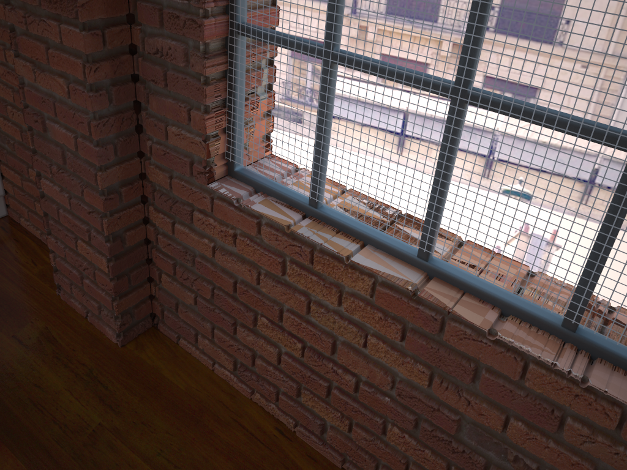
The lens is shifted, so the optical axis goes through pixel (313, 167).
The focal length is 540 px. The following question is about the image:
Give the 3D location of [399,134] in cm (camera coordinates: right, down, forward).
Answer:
(79, -30, 497)

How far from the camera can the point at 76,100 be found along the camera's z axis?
143 cm

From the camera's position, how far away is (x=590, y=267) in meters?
0.96

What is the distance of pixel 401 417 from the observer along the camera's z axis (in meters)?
1.28

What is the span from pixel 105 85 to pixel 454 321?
3.42 feet

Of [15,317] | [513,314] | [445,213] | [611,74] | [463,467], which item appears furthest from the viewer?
[445,213]

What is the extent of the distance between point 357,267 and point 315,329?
26 cm

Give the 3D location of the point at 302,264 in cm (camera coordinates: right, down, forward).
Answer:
(-3, 24, 133)

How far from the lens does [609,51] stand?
3.93 metres

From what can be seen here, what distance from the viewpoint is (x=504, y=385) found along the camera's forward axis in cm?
106

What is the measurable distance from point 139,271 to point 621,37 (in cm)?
371

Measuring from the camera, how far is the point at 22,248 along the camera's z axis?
222 cm

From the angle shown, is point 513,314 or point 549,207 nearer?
point 513,314

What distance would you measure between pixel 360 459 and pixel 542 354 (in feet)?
2.22

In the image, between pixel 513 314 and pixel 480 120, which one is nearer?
pixel 513 314

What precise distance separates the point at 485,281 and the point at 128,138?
3.36ft

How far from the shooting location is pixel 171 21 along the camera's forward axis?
4.28ft

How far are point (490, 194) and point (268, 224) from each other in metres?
3.83

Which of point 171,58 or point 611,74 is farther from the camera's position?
point 611,74

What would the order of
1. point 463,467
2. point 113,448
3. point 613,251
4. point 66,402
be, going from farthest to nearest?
point 613,251 > point 66,402 > point 113,448 > point 463,467

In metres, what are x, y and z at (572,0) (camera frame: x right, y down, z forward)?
(1.88, -1.21, 3.91)

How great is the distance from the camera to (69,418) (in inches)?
61.7

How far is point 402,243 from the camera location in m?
1.23
